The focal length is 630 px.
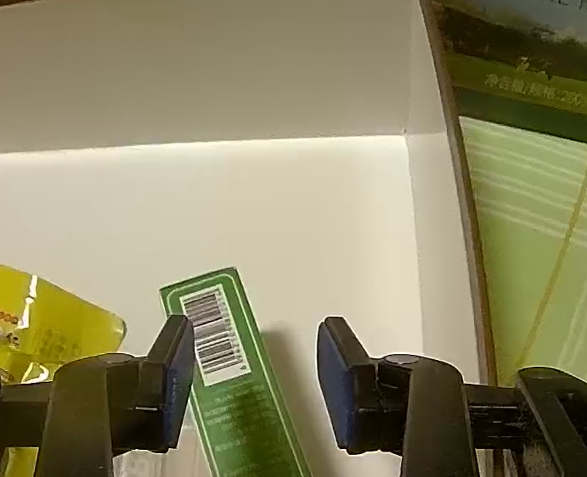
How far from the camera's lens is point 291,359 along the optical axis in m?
0.251

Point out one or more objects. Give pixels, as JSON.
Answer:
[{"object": "green carton", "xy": [249, 408]}]

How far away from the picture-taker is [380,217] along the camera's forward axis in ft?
0.937

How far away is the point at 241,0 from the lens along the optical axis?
0.246 meters

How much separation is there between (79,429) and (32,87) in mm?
255

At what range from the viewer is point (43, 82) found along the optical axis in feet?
0.938

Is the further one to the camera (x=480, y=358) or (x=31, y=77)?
(x=31, y=77)

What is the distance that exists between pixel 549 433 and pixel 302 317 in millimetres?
190

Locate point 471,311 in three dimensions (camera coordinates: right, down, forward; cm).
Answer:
(4.2, 1.8, 14.5)

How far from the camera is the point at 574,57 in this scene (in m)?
0.260

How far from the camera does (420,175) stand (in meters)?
0.253

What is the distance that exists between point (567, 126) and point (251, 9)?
0.164 m

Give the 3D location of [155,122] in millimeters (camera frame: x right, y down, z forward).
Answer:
(-68, -57, 308)

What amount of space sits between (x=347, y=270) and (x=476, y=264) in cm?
12.7

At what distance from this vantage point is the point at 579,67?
0.862ft

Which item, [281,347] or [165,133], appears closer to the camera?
[281,347]

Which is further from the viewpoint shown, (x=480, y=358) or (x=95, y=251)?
(x=95, y=251)

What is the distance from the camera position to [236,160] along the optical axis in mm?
311
